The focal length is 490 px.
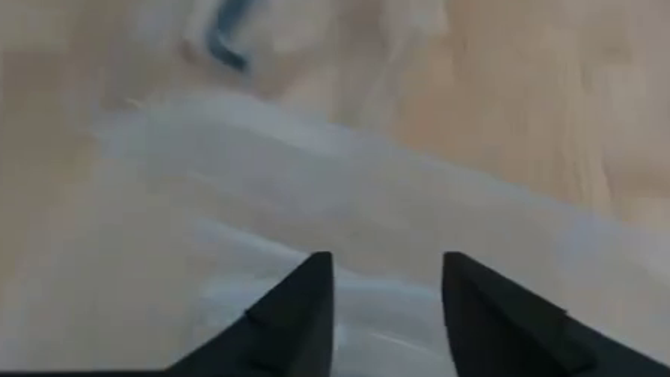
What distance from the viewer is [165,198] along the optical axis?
0.937ft

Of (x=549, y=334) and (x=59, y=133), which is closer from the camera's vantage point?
(x=549, y=334)

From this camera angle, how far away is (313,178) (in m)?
0.29

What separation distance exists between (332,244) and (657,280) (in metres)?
0.19

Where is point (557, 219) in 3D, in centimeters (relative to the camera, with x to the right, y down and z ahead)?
(13.3, 1.8, 28.6)

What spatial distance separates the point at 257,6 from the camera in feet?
1.08

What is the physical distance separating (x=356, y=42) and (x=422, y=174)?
10.1 cm

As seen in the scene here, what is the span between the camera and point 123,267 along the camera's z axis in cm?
27.2

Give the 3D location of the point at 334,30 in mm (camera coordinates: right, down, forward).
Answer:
(0, -106, 325)

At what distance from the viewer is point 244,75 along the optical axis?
31.3 centimetres

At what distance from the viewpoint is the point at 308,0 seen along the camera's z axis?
333mm

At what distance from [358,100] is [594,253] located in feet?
0.55

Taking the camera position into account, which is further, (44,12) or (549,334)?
(44,12)

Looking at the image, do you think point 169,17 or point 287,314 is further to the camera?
point 169,17

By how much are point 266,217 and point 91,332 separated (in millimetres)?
112

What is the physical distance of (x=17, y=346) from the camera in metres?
0.26

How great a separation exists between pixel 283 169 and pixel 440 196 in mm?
96

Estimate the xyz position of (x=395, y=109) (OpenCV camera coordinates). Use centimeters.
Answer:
(3.9, -5.0, 30.7)

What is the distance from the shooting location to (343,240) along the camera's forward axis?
0.917 feet

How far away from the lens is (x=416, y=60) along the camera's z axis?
0.32 metres

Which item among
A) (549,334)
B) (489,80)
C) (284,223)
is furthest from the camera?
(489,80)

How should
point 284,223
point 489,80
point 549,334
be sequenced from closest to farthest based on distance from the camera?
point 549,334, point 284,223, point 489,80

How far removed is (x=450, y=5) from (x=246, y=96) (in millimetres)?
155
